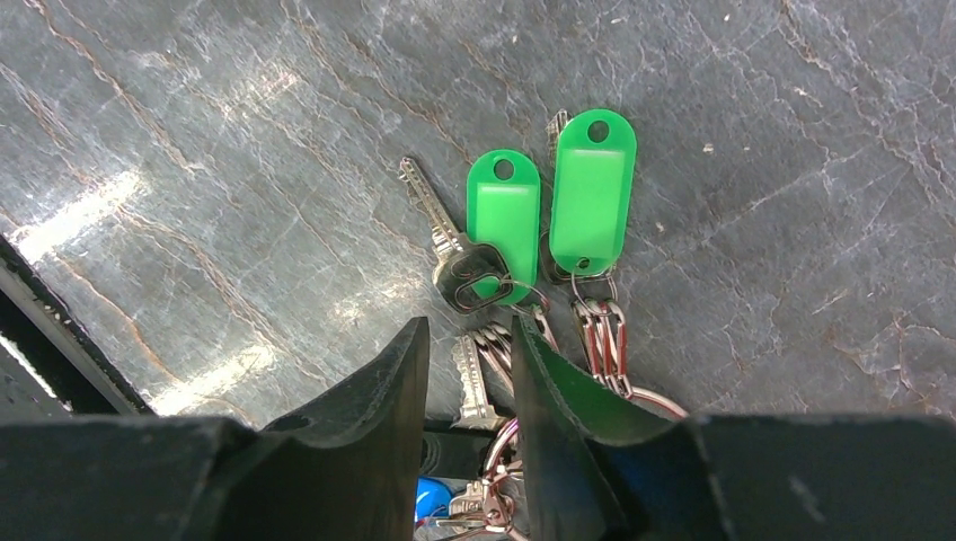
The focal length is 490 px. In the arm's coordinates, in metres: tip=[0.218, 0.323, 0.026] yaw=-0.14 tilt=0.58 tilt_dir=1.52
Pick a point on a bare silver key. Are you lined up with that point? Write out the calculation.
Bare silver key: pixel (469, 262)
Spot straight below the gripper: (471, 317)
Error right in the picture ≈ -0.001 m
Error up in the picture ≈ 0.019 m
Picture right, in the arm's axes = (cos(yaw), sin(yaw)) = (cos(-0.14), sin(-0.14)) = (0.990, -0.140)
Picture up, in the arm's axes = (-sin(yaw), cos(yaw)) = (0.140, 0.990)
Move = error right × picture right + error up × picture up = -0.001 × (0.990, -0.140) + 0.019 × (0.140, 0.990) = (0.002, 0.019) m
Goal = tip + move = (0.218, 0.323) + (0.002, 0.019) = (0.220, 0.342) m
Length of the move = √(0.002² + 0.019²) = 0.019 m
Lined up (within 0.02 m)? 0.019 < 0.02, so yes
